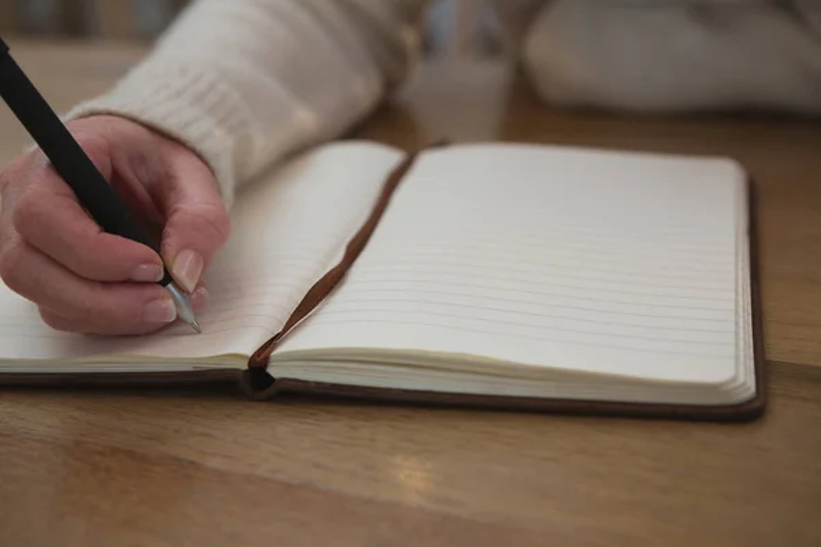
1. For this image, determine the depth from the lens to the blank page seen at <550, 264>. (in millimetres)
approx. 451 mm
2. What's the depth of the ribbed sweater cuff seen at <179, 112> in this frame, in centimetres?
approx. 49.6 cm
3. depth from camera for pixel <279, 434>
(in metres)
approx. 0.400 m
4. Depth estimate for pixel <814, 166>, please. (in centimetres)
approx. 58.4 cm
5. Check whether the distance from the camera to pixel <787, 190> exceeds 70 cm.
no
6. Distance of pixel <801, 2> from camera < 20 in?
no
